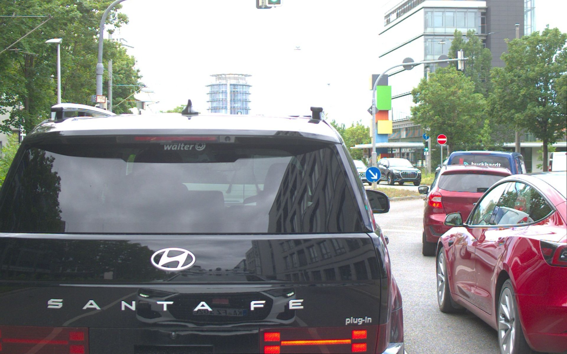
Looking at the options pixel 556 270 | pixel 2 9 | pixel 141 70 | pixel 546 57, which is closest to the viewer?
pixel 556 270

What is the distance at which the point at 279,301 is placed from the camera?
3.70 metres

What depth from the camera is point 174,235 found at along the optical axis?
3.74 metres

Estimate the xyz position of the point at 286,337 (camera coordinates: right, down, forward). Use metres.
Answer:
(0.02, 0.60, 3.72)

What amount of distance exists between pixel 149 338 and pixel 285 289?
0.53m

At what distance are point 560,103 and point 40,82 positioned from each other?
3283 cm

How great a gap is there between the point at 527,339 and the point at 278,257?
3890 mm

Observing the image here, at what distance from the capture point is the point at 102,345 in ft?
12.3

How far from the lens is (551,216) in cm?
698

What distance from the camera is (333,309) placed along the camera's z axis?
380 cm

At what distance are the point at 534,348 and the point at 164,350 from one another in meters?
3.77

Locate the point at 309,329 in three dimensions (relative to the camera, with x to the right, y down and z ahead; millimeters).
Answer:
(105, 577, 3767)

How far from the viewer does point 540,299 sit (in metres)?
6.54

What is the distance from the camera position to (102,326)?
3745 millimetres

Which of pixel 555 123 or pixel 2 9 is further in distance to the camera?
pixel 555 123

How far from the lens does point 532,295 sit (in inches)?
261

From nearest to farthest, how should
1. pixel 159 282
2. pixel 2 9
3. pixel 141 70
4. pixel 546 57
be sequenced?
pixel 159 282
pixel 2 9
pixel 546 57
pixel 141 70

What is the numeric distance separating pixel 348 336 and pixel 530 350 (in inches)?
134

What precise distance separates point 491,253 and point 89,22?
42.6 meters

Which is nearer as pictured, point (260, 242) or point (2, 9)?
point (260, 242)

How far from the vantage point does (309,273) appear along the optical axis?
3.76 m

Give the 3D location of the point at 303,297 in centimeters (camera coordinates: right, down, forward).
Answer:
(8, 45, 373)

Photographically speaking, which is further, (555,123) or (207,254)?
(555,123)
